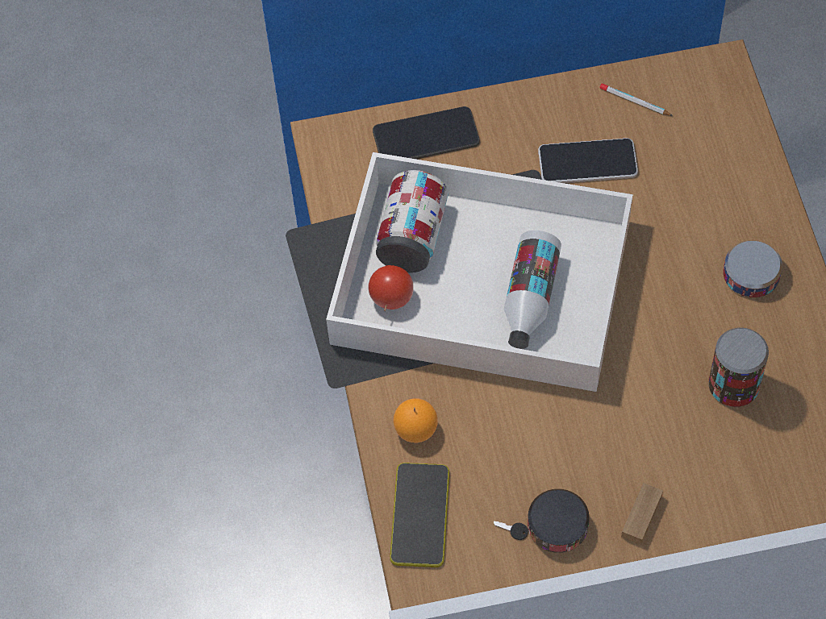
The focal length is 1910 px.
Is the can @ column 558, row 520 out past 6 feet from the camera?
yes
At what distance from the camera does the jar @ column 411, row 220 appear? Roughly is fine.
9 feet
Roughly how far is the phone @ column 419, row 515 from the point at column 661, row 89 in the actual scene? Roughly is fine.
3 feet
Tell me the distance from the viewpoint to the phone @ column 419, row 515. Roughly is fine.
9 feet
